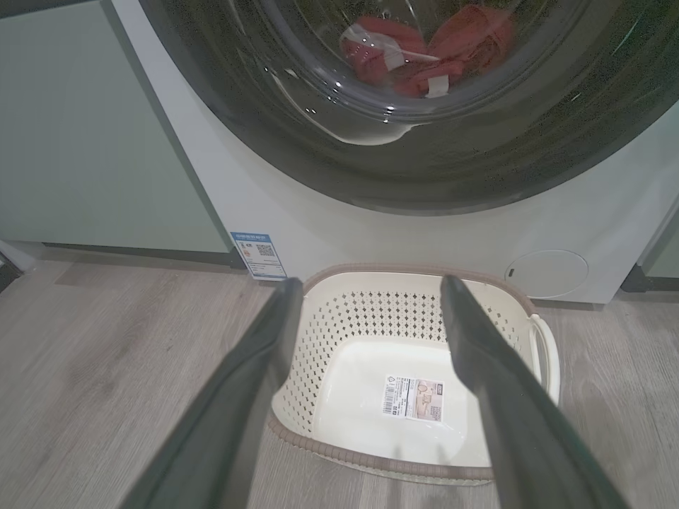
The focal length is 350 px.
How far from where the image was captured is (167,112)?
1.546ft

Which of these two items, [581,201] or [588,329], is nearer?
[581,201]

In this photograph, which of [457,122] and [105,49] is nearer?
[457,122]

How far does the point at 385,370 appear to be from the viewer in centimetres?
53.5

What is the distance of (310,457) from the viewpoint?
0.469 meters

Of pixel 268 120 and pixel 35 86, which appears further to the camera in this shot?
pixel 35 86

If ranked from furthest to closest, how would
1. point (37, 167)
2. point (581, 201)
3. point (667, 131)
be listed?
point (37, 167) → point (581, 201) → point (667, 131)

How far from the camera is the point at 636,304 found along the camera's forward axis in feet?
1.759

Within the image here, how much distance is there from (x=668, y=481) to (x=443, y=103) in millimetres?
541

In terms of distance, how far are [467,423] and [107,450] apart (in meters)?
0.539

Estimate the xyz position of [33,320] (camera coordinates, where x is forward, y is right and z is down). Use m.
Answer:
(0.785, -0.648, 0.141)

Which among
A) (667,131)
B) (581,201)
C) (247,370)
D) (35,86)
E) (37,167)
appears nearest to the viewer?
(247,370)

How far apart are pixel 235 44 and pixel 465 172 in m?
0.268

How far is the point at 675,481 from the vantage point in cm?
35.3

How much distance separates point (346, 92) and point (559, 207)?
29.8 centimetres

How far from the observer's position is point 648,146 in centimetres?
33.2

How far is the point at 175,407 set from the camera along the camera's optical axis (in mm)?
573

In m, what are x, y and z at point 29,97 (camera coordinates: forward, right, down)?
(0.533, -0.441, -0.224)

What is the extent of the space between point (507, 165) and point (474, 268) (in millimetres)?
208

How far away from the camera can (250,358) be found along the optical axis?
85 mm

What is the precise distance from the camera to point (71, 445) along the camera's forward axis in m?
0.559

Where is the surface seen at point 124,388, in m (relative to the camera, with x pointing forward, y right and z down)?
(0.619, -0.365, 0.230)

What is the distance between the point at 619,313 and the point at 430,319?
340mm
